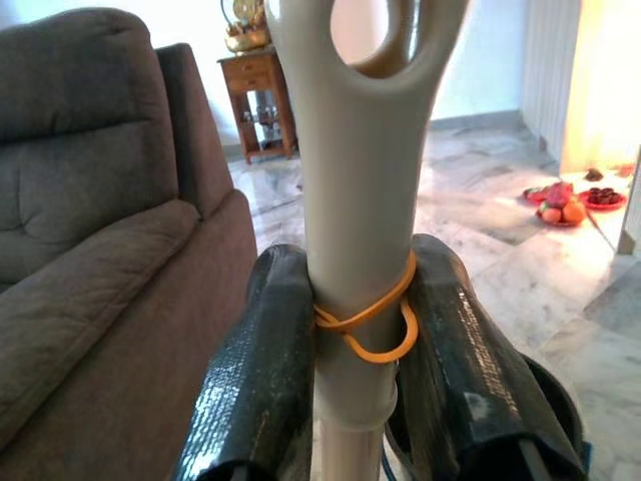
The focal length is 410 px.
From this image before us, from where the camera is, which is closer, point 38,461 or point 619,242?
point 38,461

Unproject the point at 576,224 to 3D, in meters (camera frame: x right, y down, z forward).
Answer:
(0.953, -0.050, 1.550)

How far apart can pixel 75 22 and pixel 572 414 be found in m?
1.105

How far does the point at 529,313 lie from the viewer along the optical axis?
46.99 inches

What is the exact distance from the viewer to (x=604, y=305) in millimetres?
1172

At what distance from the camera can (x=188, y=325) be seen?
0.864 m

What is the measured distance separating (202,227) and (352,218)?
925mm

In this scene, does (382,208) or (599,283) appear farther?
(599,283)

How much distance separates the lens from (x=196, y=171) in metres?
0.974

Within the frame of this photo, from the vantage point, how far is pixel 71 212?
863mm

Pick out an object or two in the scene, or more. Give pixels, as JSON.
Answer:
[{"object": "orange rubber band", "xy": [365, 321]}]

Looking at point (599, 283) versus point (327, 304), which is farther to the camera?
point (599, 283)

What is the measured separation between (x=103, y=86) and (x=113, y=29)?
0.380ft

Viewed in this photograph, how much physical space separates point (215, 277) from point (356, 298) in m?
0.931

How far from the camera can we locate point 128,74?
33.05 inches

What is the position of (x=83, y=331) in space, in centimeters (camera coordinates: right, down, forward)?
(-34.3, 13.2, 58.1)

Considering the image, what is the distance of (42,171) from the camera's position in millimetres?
872

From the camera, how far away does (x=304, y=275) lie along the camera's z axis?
8.0 cm
